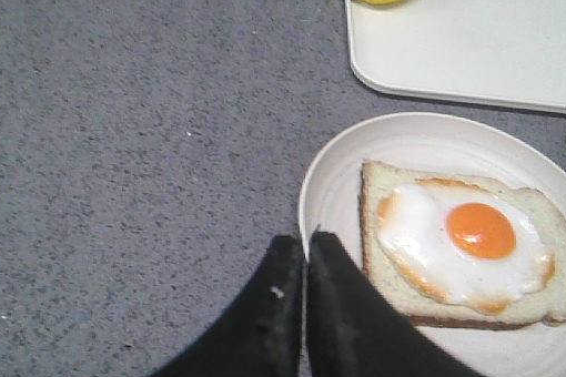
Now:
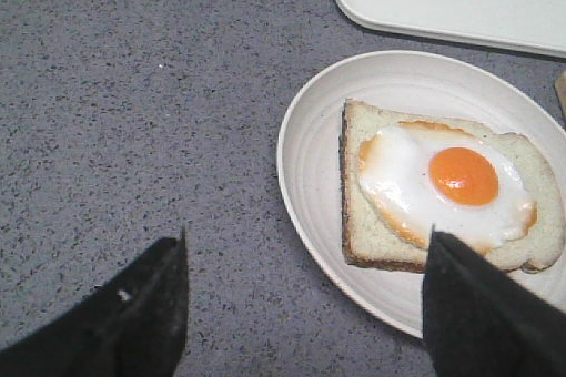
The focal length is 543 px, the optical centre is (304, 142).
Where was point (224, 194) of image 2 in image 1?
[248, 253]
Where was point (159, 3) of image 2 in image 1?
[187, 77]
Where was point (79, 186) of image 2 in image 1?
[111, 248]
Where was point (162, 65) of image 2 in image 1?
[190, 133]
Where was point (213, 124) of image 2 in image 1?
[238, 187]
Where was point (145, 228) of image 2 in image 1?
[173, 288]
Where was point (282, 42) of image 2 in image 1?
[302, 108]
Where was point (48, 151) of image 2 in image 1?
[83, 216]
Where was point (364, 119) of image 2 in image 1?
[381, 177]
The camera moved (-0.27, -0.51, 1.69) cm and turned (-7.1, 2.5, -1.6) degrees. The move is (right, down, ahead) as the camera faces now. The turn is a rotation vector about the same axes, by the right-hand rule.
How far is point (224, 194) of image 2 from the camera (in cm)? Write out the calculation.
Same point in image 1: (248, 253)
Lens distortion: small
With the camera's turn undone = (248, 253) rotated by (7.1, -2.5, 1.6) degrees = (223, 183)
Parallax in y = 183 - 194 = -11 px
Pixels from centre = 183 - 142 = 41 px
Depth = (focal length * move down - pixels from centre * move ahead) / parallax = (543 * (-0.51) - 41 * 1.69) / (-11) = (-276.93 - 69.29) / (-11) = -346.22 / (-11) = 31.5 cm
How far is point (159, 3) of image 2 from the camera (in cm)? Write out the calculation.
Same point in image 1: (187, 77)
Lens distortion: small
With the camera's turn undone = (187, 77) rotated by (7.1, -2.5, 1.6) degrees = (162, 3)
Parallax in x = 162 - 159 = 3 px, too small to triangulate
Depth by eye ~ 38.6 cm
